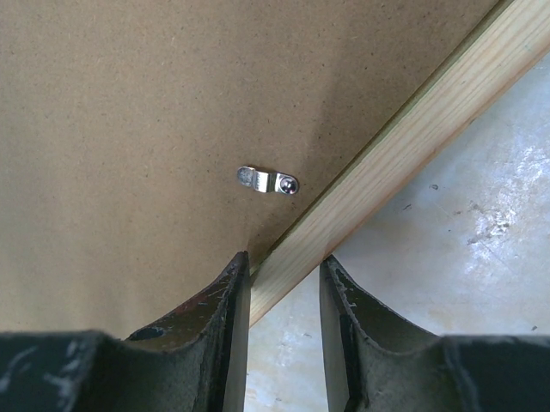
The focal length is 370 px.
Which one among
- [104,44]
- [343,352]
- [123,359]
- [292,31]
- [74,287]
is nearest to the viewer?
[123,359]

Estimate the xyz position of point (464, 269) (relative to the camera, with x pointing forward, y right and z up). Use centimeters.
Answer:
(13.3, 7.0, -2.4)

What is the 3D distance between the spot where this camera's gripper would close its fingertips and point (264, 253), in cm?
1.1

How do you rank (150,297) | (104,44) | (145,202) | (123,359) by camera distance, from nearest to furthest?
(123,359) < (104,44) < (145,202) < (150,297)

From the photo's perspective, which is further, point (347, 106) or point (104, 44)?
point (104, 44)

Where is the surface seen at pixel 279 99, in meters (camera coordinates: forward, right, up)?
(0.125, 0.002, 0.036)

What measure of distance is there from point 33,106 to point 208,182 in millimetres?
90

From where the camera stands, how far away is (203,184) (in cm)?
15.0

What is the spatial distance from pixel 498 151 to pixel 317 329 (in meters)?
0.107

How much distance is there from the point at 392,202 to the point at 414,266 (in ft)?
0.091

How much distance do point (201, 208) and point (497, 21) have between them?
0.119 metres

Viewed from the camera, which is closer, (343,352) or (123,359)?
(123,359)

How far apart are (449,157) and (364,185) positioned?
0.031 metres

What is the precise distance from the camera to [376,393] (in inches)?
2.09

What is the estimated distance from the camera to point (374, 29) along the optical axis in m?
0.108

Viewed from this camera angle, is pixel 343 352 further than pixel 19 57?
No

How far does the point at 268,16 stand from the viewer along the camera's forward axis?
11.7cm

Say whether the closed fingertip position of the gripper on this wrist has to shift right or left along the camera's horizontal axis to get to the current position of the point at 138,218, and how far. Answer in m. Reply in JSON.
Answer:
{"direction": "left", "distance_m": 0.067}

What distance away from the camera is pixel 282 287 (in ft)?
0.478

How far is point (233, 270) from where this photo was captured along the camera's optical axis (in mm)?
119

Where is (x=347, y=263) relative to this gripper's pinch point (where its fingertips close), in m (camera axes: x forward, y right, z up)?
(0.002, 0.024, -0.002)

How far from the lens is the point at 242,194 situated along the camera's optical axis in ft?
0.476

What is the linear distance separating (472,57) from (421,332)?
2.96 inches

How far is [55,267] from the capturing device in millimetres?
209

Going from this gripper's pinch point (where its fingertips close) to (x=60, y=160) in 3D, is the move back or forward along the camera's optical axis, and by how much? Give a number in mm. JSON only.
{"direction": "forward", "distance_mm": 27}

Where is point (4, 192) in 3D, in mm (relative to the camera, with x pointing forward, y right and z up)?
(201, -141, 7)

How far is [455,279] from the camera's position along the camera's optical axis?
0.136m
